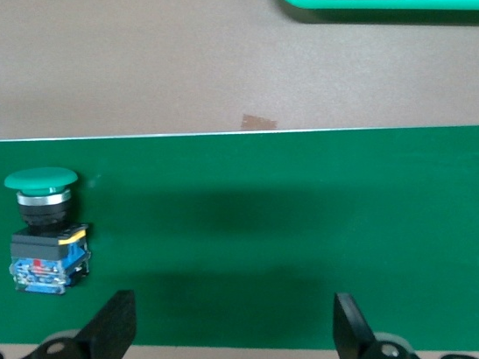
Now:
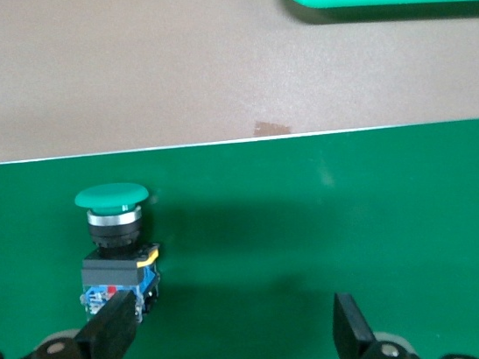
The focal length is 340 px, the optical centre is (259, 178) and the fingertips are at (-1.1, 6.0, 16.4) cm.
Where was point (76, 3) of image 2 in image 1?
out of view
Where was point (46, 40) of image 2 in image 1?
[49, 24]
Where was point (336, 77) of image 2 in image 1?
[323, 76]
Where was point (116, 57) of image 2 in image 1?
[114, 44]
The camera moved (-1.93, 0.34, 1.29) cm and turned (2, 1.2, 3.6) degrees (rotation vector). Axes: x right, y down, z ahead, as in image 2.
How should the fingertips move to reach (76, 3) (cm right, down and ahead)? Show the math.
In image 1: out of view, so can't triangulate
Depth ≈ 27.0 cm
Right of the camera ≈ -14.7 cm
Down from the camera ≈ -14.1 cm
From the fingertips = (right, down, depth) - fingertips = (-14.7, -14.1, 27.0) - (-1.1, 6.0, 16.4) = (-13.6, -20.1, 10.6) cm
Between the fingers? no
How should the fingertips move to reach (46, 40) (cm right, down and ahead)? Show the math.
In image 1: (49, 24)
Lens distortion: small
Without the rotation = (49, 24) rotated by (-2, -1.2, -3.6) degrees = (33, 50)
Shift in x = 33 - 46 = -13 px
Pixels from centre = 33 - 259 = -226 px
Depth = (focal length · move right - pixels from centre · move ahead) / shift = (340 · (-1.93) - (-226) · 1.29) / (-13) = (-656.2 - (-291.54)) / (-13) = -364.66 / (-13) = 28.1 cm
Right of the camera ≈ -17.9 cm
Down from the camera ≈ -11.5 cm
From the fingertips = (right, down, depth) - fingertips = (-17.9, -11.5, 28.1) - (-1.1, 6.0, 16.4) = (-16.8, -17.5, 11.7) cm
Between the fingers? no
